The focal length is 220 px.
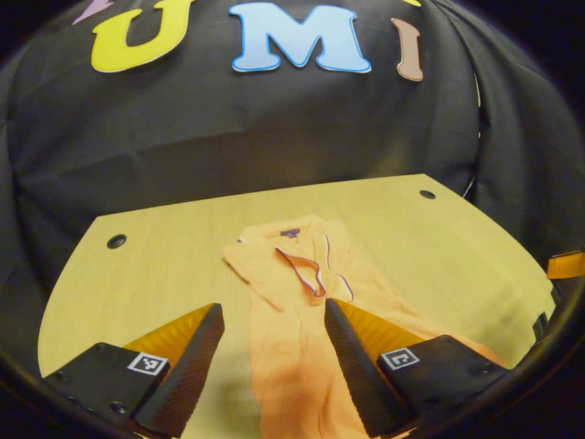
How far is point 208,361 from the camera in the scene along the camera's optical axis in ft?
0.305

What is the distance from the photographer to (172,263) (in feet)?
1.196

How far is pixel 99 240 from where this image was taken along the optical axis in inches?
15.88

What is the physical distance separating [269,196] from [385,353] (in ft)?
1.835

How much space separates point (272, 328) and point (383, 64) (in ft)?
2.762

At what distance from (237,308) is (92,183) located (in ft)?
2.069

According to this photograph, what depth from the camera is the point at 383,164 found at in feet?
2.347

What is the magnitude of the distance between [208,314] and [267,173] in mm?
555

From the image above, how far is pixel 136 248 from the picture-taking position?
1.307ft

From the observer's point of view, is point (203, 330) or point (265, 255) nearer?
point (203, 330)

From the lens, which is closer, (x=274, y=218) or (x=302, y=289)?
(x=302, y=289)

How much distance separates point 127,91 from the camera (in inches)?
14.11

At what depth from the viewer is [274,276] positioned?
348 millimetres

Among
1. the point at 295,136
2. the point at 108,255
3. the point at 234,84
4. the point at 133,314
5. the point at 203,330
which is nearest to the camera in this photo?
the point at 203,330

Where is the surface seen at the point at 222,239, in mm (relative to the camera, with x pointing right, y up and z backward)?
(-147, -48, -439)

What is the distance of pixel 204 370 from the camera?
0.083m

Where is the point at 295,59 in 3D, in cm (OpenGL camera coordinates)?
(2.3, 49.7, -44.6)

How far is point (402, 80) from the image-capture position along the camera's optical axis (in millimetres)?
537

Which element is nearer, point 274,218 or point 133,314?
point 133,314

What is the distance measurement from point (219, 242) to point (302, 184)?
14.02 inches

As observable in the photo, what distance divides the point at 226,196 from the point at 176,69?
447mm

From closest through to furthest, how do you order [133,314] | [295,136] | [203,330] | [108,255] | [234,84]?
[203,330], [133,314], [108,255], [234,84], [295,136]

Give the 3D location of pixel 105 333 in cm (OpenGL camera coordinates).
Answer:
(-28.7, -21.1, -20.1)
